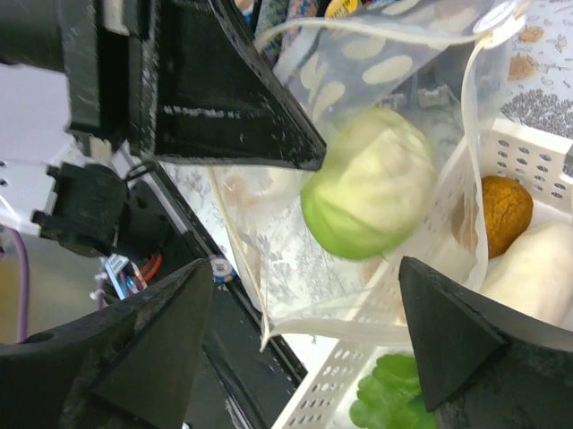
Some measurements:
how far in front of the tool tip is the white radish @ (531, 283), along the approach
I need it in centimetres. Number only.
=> 4.8
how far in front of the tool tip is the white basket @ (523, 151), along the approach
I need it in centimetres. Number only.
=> 13.5
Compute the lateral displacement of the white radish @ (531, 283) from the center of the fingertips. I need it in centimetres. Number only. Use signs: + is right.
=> 14.9
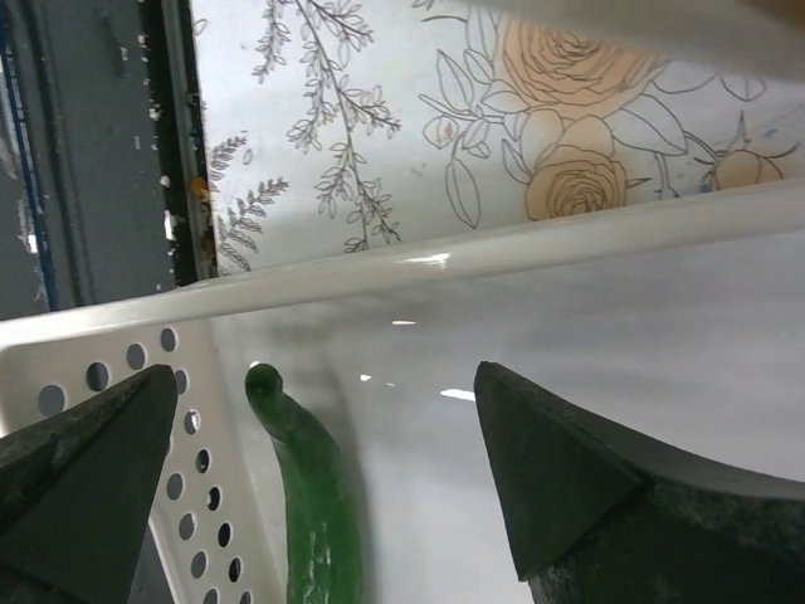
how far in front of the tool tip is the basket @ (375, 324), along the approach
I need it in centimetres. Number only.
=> 2.8
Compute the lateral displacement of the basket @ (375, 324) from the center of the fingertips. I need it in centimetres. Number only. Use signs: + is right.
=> 1.6
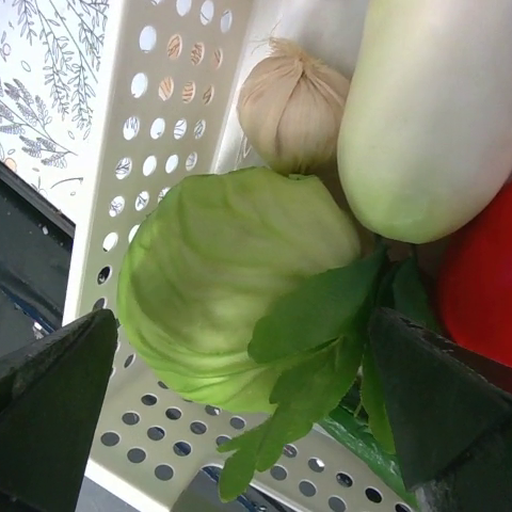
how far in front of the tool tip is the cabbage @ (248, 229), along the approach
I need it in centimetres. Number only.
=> 2.0
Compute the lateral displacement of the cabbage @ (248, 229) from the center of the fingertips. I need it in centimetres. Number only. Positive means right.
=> 0.2
